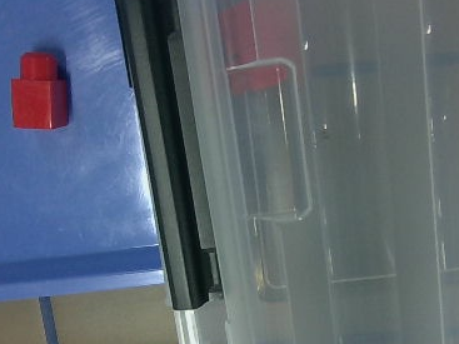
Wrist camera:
Tip to tip, the red block measures about 6.0 centimetres.
